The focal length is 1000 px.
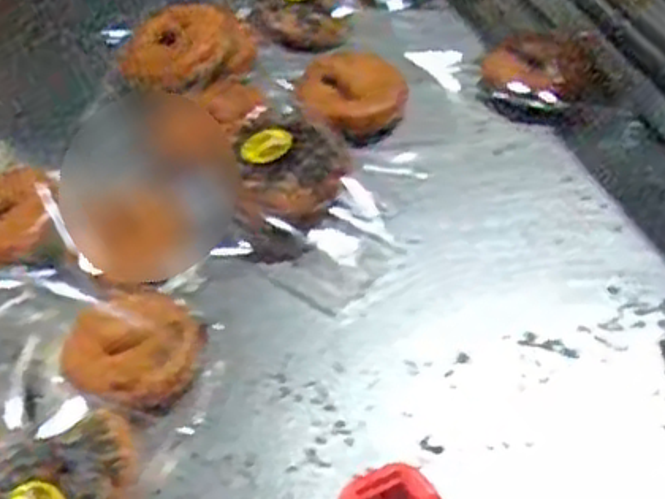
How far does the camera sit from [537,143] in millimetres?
907

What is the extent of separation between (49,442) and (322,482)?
0.195 meters

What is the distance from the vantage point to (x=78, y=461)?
28.12 inches

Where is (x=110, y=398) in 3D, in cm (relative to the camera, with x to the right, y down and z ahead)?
(-16.2, 10.8, 73.0)

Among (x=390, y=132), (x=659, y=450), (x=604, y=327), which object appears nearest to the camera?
(x=659, y=450)

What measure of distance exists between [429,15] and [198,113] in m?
0.274

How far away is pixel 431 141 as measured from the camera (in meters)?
0.914

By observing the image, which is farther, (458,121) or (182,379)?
(458,121)

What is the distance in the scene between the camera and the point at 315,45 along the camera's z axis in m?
1.019

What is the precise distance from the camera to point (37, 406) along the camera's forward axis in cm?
77.7

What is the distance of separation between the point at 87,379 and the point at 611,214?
445 millimetres

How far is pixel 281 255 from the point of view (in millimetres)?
831

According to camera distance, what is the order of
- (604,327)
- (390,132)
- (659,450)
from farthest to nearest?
(390,132) → (604,327) → (659,450)

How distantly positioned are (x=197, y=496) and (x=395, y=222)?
0.905 ft

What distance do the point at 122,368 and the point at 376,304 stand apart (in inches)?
7.91

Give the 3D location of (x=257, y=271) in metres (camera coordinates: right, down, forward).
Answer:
(-0.062, 0.018, 0.829)

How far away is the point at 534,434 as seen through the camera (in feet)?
2.349

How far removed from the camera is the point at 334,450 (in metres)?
0.721

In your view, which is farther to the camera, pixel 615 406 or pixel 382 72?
pixel 382 72

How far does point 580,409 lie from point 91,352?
363 millimetres

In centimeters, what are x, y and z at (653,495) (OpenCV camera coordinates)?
(21.6, 16.6, 67.1)

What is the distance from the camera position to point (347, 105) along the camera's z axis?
92.5 cm
